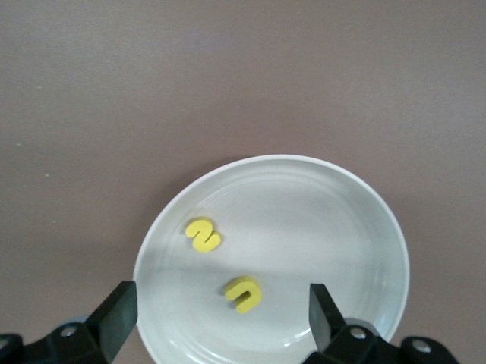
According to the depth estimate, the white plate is 8.6 inches from the camera.
